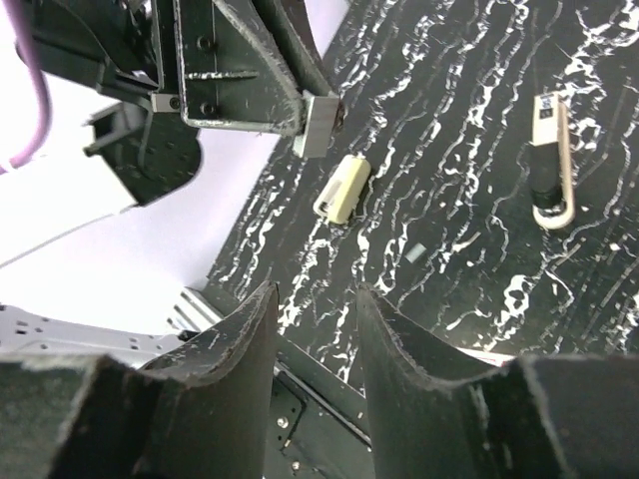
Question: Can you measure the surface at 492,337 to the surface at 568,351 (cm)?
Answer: approx. 6.9 centimeters

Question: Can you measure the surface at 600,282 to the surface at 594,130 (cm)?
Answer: approx. 17.1 centimeters

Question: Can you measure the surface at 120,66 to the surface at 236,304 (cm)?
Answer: approx. 48.7 centimeters

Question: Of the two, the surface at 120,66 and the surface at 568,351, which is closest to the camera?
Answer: the surface at 120,66

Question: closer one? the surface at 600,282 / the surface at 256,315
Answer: the surface at 256,315

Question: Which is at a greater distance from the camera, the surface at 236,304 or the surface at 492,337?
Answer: the surface at 236,304

